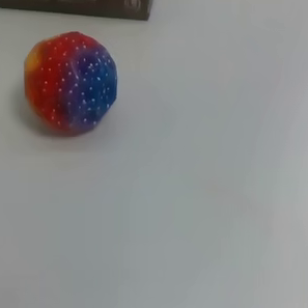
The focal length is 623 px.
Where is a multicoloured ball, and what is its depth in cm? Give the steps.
Pixel: (71, 83)
Opposite edges: (70, 32), (70, 135)
Apparent size = 135 - 32 = 103 px
Physical size ≈ 5.9 cm
Depth = focal length · physical size / apparent size = 623 · 5.9 / 103 = 35.7 cm
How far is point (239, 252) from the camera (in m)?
0.33
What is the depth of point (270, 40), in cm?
43.2
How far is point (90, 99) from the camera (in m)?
0.35
